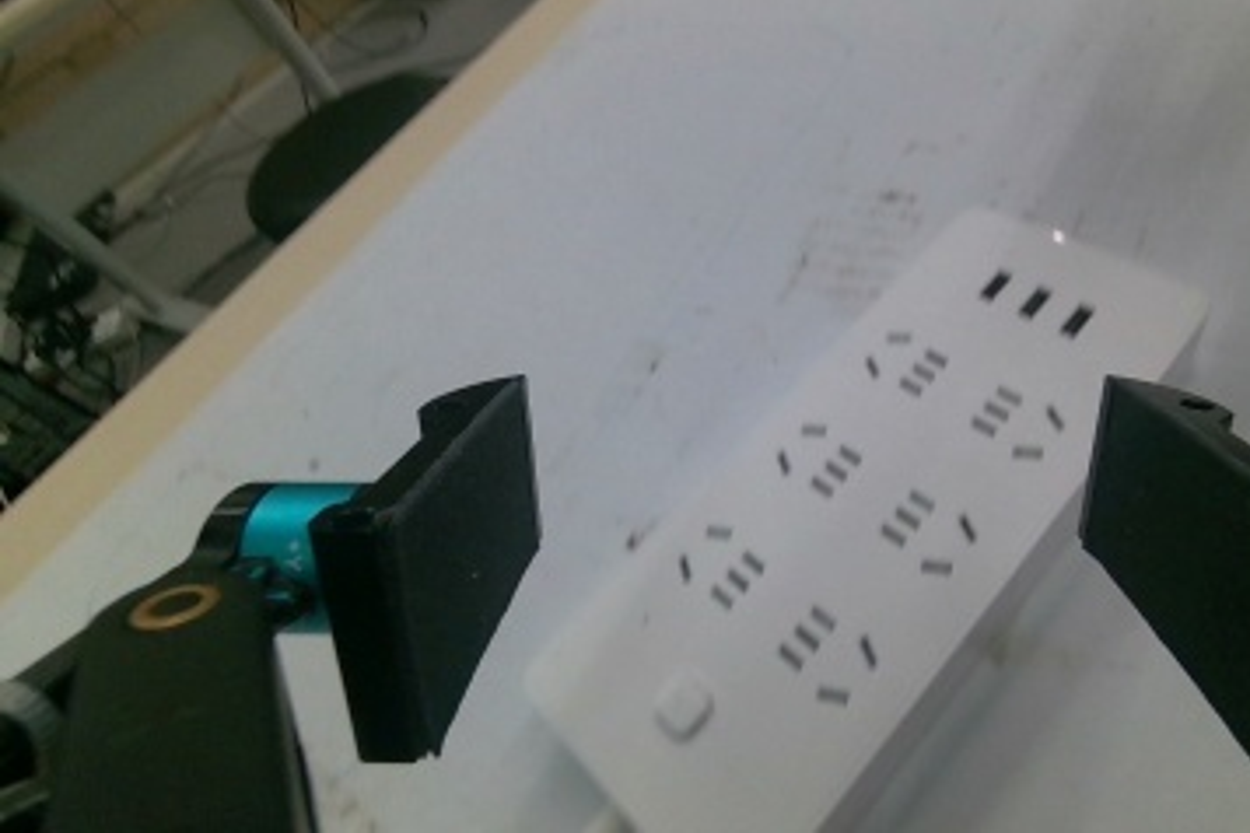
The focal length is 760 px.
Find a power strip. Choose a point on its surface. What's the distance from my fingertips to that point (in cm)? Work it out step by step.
Where the fingertips would meet: pixel (807, 463), depth ~ 11.4 cm
Power strip: pixel (744, 680), depth ~ 19.1 cm
Ahead = object depth - fingertip depth = 19.1 - 11.4 = 7.7 cm
Right of the fingertips ~ -0.9 cm
Down from the fingertips ~ 6.0 cm
Straight-line distance = sqrt(ahead**2 + right**2 + down**2) = sqrt(7.7**2 + (-0.9)**2 + 6.0**2) = 9.8 cm
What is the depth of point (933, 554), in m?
0.199
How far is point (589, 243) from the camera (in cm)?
35.4
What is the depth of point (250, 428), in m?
0.337
